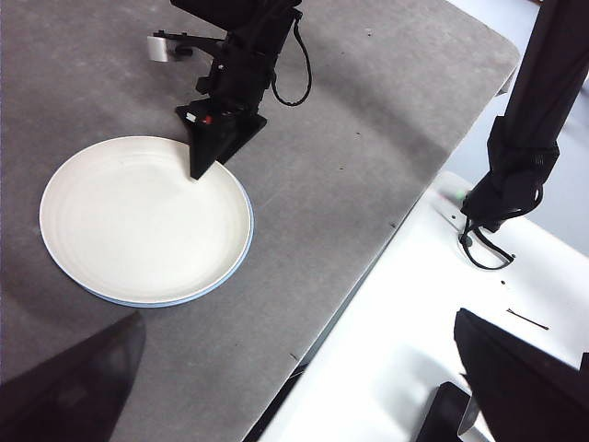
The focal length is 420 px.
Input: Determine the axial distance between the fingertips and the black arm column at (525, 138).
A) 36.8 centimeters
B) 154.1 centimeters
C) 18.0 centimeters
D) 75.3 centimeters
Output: A
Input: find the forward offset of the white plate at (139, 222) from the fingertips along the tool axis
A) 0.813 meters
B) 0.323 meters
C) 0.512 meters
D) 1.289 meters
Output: B
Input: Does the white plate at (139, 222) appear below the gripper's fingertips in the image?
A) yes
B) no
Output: B
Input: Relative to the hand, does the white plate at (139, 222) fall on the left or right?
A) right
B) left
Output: B
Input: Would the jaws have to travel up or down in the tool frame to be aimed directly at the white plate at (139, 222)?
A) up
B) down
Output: B
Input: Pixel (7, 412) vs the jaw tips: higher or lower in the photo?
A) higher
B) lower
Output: B
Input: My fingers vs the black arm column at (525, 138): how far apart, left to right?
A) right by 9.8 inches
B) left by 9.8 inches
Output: A
